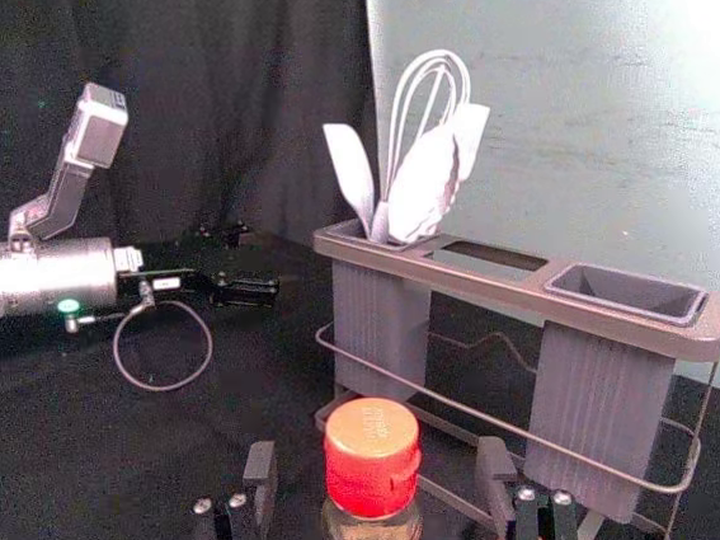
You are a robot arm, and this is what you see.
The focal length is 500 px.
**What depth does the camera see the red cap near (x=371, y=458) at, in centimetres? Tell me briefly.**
Roughly 14.6 centimeters from the viewpoint.

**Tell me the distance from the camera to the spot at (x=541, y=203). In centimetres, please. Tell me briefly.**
I'd say 82.7 centimeters.

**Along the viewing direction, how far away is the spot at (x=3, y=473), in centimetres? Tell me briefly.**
Its depth is about 35.0 centimeters.

